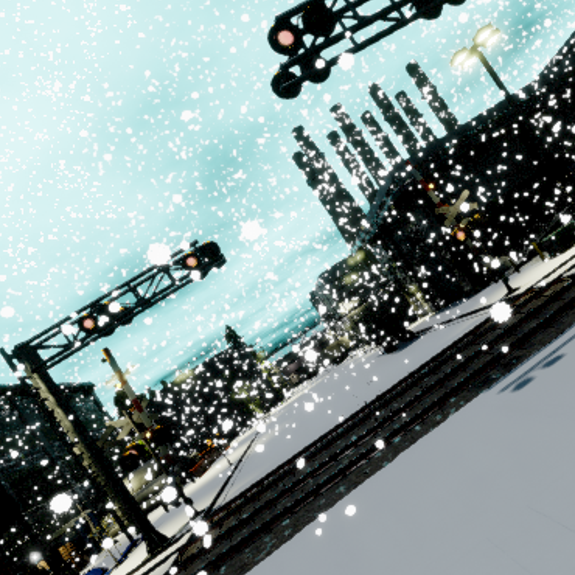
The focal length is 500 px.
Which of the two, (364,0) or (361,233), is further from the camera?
(361,233)

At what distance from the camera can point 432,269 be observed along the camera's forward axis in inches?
1615

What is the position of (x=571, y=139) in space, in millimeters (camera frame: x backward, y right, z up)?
(-35888, 21749, 11314)

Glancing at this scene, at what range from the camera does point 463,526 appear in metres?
5.55

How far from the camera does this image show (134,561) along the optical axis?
1937 centimetres

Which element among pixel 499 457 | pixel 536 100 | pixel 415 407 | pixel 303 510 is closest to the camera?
pixel 499 457

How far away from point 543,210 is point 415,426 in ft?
99.8

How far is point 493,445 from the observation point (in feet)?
23.7

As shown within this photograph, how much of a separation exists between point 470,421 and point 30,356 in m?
16.0

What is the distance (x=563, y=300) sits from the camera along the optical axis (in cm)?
1330

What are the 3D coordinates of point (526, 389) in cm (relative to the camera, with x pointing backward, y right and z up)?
(-865, 452, -192)

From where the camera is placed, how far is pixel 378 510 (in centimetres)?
795

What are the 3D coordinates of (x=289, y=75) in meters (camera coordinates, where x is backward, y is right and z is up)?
(-12.12, 0.19, 4.85)

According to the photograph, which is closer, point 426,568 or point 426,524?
point 426,568

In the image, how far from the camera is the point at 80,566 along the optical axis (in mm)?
33737

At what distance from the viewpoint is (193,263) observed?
759 inches

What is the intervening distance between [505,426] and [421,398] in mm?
5684

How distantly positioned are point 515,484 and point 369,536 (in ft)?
8.50

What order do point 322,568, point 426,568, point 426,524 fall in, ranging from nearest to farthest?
point 426,568
point 426,524
point 322,568

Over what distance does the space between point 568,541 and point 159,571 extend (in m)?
13.3

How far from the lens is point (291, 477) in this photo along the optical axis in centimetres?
1509

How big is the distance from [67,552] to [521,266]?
33710 mm

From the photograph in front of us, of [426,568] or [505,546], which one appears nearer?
[505,546]
